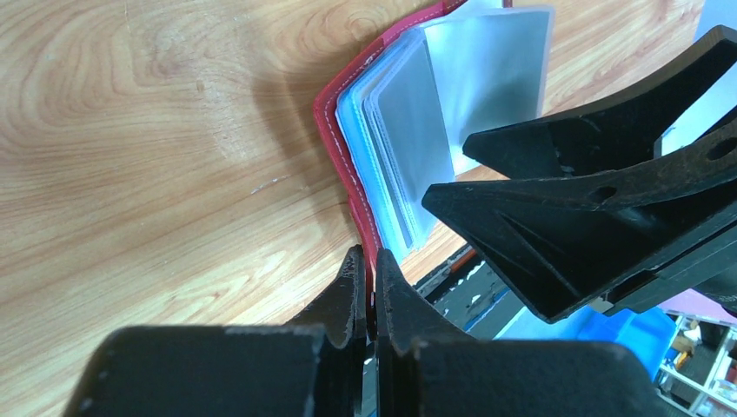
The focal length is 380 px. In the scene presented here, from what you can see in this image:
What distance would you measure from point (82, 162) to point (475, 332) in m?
0.33

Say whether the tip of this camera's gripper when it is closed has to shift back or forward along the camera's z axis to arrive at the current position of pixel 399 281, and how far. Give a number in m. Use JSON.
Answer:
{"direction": "back", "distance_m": 0.043}

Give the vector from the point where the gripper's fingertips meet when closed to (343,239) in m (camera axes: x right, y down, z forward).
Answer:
(-0.016, -0.003, 0.052)

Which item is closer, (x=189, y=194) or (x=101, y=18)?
(x=101, y=18)

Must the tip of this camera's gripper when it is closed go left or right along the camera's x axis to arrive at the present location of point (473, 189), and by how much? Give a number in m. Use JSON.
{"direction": "right", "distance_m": 0.043}

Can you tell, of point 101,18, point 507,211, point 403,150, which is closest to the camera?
point 101,18

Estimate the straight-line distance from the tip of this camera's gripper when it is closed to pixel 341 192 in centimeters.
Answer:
5.0

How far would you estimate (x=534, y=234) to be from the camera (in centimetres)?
15.4

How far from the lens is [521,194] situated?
14.6 cm

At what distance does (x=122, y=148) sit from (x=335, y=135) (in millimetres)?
74

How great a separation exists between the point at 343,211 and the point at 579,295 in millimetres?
113

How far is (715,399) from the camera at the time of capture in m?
3.40

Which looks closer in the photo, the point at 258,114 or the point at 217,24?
the point at 217,24

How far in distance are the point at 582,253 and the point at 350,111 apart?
4.23 inches

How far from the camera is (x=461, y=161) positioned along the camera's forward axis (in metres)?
0.23

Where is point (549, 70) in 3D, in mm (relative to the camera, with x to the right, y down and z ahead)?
(131, -106, 280)

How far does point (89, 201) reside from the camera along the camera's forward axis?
0.12 metres

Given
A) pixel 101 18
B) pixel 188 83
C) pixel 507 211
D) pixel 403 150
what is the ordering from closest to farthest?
1. pixel 101 18
2. pixel 188 83
3. pixel 507 211
4. pixel 403 150

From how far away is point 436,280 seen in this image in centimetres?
29.3

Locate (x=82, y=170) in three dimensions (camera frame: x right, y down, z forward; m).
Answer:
(-0.091, -0.013, 0.115)

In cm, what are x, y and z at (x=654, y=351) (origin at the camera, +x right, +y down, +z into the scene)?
(52.3, 26.1, 69.5)

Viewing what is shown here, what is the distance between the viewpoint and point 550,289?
16.1cm

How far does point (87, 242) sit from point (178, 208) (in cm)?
3.0

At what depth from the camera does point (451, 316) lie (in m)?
0.32

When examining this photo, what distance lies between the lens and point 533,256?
0.16m

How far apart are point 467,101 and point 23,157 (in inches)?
7.55

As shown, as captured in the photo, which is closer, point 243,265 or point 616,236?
point 616,236
